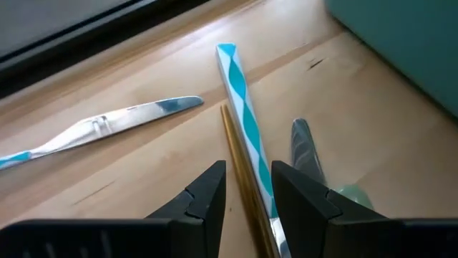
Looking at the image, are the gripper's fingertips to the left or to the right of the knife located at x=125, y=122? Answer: right
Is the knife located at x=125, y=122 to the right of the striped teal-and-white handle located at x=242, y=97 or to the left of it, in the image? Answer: left
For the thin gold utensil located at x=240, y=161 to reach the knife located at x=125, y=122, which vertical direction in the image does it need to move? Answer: up
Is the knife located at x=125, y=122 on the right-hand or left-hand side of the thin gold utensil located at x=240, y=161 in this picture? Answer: left
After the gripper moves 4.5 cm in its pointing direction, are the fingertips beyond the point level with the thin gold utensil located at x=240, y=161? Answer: yes
